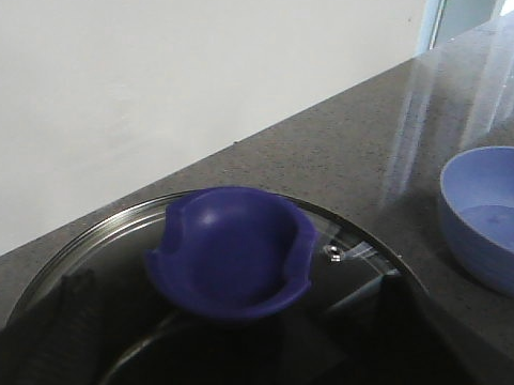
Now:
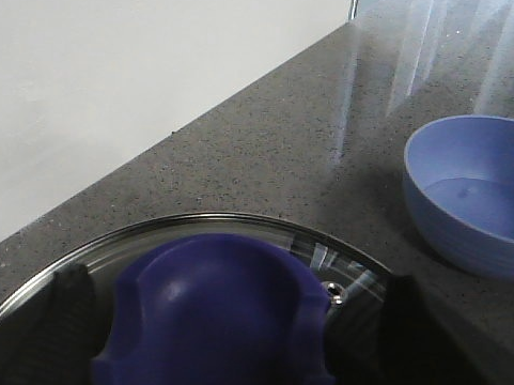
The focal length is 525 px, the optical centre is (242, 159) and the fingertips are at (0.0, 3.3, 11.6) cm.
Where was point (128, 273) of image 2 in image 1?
[176, 204]
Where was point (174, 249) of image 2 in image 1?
[211, 193]
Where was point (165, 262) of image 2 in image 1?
[203, 201]
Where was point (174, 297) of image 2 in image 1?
[208, 225]
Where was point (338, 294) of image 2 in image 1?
[337, 254]
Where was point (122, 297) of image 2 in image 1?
[170, 219]
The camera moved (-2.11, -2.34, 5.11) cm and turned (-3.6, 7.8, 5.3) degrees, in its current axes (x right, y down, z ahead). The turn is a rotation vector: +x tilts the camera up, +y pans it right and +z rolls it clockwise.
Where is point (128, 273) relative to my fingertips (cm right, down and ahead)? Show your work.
Same point in image 1: (176, 204)
Lens distortion: small
Corrected for the turn = (176, 204) rotated by (3.6, -7.8, -5.3) degrees = (105, 181)
Parallax in y = 181 - 273 = -92 px
Pixels from centre = 181 - 159 = 22 px
Depth = (focal length · move down - pixels from centre · move ahead) / parallax = (525 · (-2.34) - 22 · 5.11) / (-92) = (-1228.5 - 112.42) / (-92) = -1340.92 / (-92) = 14.6 cm
Right of the camera = (x - centre x) · depth / focal length = (128 - 242) · 14.6 / 525 = -3.2 cm
Down from the camera = (y - centre y) · depth / focal length = (273 - 159) · 14.6 / 525 = 3.2 cm
From the fingertips = (right, down, depth) - fingertips = (-3.2, 3.2, 14.6) - (0.0, 3.3, 11.6) = (-3.2, -0.1, 3.0) cm
Between the fingers? no
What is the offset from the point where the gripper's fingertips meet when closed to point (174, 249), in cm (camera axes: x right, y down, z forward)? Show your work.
Same point in image 1: (211, 193)
Lens distortion: small
Corrected for the turn = (211, 193) rotated by (3.6, -7.8, -5.3) degrees = (140, 166)
Parallax in y = 166 - 249 = -83 px
Pixels from centre = 166 - 159 = 7 px
Depth = (focal length · move down - pixels from centre · move ahead) / parallax = (525 · (-2.34) - 7 · 5.11) / (-83) = (-1228.5 - 35.77) / (-83) = -1264.27 / (-83) = 15.2 cm
Right of the camera = (x - centre x) · depth / focal length = (174 - 242) · 15.2 / 525 = -2.0 cm
Down from the camera = (y - centre y) · depth / focal length = (249 - 159) · 15.2 / 525 = 2.6 cm
From the fingertips = (right, down, depth) - fingertips = (-2.0, 2.6, 15.2) - (0.0, 3.3, 11.6) = (-2.0, -0.7, 3.6) cm
Between the fingers? no
